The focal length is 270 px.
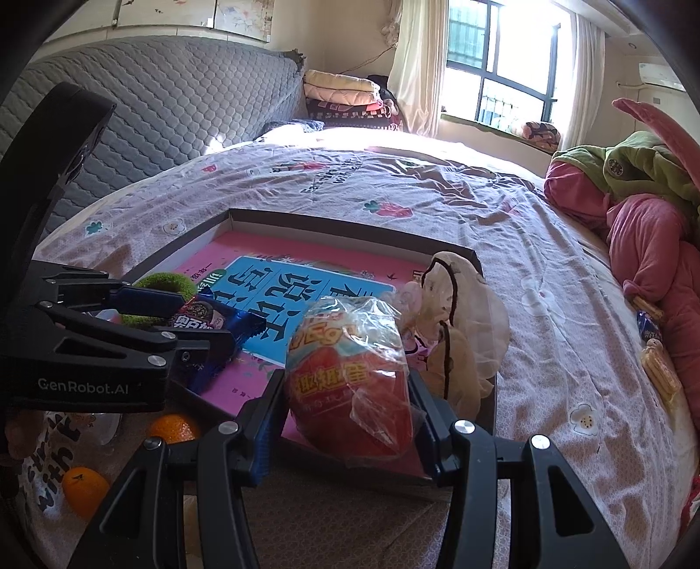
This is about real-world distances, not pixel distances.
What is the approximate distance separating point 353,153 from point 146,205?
548mm

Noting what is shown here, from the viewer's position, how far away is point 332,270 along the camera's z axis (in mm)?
258

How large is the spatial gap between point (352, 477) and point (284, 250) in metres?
0.24

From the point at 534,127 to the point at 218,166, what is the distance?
2891mm

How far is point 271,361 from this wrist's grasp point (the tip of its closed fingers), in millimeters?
65

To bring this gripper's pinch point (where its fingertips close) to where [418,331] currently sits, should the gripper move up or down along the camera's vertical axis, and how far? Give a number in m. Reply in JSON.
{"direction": "up", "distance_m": 0.022}

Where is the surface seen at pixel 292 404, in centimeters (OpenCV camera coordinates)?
(-2.2, 4.0, 10.2)

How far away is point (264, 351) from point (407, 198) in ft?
1.24

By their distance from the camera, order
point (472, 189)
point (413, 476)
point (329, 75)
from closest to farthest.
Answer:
point (413, 476)
point (472, 189)
point (329, 75)

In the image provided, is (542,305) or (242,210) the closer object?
(542,305)

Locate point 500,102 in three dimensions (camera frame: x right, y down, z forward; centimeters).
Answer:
(188.8, -251.6, 217.8)

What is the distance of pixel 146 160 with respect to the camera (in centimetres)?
57.4

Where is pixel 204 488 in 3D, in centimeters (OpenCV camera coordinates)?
(-3.6, 4.6, 4.9)

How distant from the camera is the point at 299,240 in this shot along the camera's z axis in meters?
0.30

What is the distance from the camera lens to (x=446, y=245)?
0.26m

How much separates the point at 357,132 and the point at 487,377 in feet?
4.14

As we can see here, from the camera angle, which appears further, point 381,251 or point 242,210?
point 242,210

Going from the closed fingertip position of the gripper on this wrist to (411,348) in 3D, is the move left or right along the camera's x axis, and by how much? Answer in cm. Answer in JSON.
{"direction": "right", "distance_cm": 3.5}

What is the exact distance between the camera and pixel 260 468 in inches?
2.75

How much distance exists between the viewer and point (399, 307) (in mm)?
163

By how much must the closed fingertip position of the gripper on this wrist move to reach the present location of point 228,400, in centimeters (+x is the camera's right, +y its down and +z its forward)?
(-7.2, 2.0, 1.4)

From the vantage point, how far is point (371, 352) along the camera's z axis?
0.10m

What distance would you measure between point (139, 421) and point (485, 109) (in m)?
3.80

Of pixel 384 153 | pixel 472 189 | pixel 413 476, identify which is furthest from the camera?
pixel 384 153

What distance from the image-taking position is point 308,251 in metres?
0.28

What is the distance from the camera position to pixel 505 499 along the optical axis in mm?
104

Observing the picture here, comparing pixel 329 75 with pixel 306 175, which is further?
pixel 329 75
